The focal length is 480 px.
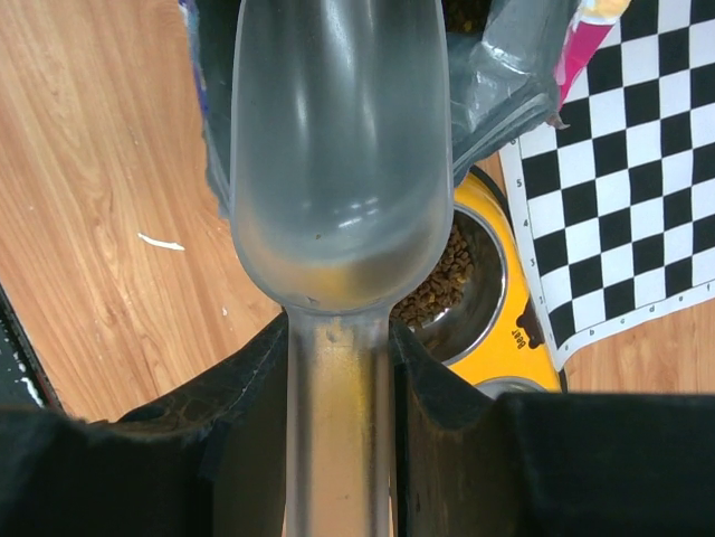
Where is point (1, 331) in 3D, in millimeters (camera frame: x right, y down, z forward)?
(-255, 45, 342)

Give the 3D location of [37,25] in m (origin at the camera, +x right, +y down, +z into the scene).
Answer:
(-0.204, -0.155, 0.303)

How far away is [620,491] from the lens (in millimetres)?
30

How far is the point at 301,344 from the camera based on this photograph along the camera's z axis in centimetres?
12.2

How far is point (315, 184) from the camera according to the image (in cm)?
11.5

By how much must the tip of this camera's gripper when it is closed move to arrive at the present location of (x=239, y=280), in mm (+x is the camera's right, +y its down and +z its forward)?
(-88, -8, 230)

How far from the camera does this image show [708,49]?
0.43m

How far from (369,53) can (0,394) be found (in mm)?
385

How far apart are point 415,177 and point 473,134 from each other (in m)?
0.05

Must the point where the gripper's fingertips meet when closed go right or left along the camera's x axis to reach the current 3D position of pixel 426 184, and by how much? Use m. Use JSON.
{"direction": "right", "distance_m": 0.022}

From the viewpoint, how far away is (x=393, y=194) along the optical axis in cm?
11.7

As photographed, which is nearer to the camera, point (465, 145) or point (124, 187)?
point (465, 145)

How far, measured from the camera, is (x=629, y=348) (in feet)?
1.66

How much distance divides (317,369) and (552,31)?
117 mm

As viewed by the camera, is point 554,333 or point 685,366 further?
point 685,366

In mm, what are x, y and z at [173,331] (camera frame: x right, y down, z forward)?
(-144, 49, 375)

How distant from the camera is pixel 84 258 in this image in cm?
34.5

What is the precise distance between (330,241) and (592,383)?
48.2 centimetres

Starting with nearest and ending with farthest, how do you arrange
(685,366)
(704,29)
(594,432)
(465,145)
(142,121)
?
(594,432)
(465,145)
(142,121)
(704,29)
(685,366)

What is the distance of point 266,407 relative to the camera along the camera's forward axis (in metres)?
0.09

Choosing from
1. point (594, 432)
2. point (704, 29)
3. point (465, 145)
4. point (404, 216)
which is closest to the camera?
point (594, 432)

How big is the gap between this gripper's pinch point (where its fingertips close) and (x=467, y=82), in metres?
0.09

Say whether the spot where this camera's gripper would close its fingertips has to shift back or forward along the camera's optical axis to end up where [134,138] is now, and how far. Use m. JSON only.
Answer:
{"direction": "forward", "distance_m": 0.185}

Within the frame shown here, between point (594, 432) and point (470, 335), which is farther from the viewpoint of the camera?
point (470, 335)

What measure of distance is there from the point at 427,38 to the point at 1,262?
1.124 ft

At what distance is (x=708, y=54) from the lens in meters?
0.44

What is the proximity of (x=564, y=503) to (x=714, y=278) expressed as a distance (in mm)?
607
